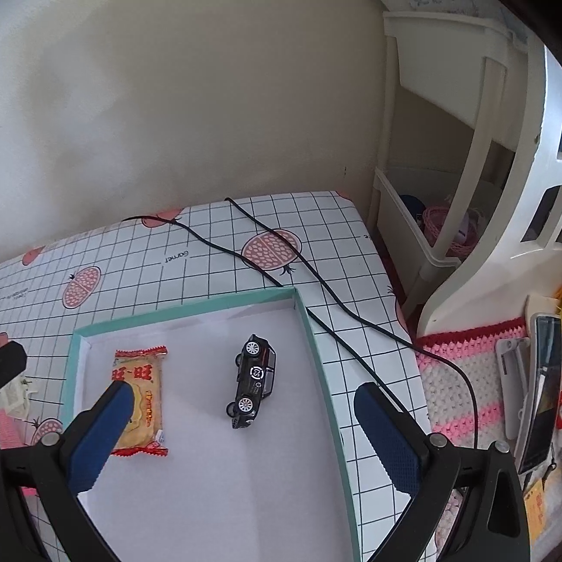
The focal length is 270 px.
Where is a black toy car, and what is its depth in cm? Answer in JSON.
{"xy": [254, 362], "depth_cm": 19.7}
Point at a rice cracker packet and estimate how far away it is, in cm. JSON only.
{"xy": [137, 367], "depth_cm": 21.2}
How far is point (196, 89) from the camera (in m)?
0.28
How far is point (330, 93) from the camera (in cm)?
27.6
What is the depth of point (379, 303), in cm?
24.2
